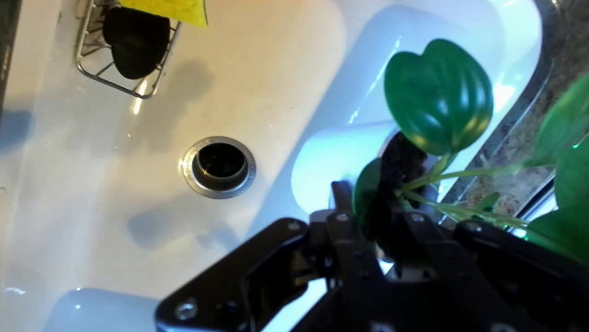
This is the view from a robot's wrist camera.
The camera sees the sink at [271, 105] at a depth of fifty-one centimetres.
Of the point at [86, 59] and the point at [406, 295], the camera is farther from the point at [86, 59].
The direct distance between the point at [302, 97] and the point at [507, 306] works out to forty-five centimetres.
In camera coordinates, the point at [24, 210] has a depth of forty-seven centimetres.
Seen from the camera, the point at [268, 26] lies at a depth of forty-five centimetres.
